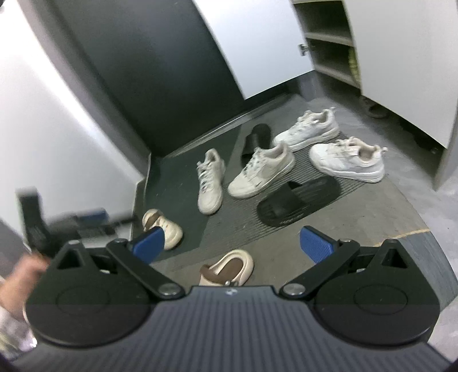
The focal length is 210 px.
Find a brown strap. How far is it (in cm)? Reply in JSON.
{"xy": [229, 270], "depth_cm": 60.1}
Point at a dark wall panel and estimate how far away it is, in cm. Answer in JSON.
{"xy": [149, 71], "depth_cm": 93.9}
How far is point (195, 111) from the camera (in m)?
1.137
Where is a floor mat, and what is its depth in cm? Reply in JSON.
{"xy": [177, 183], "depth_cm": 103.9}
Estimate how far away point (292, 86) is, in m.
1.086
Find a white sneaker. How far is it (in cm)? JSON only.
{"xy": [210, 182], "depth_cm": 82.7}
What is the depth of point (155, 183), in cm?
109.9
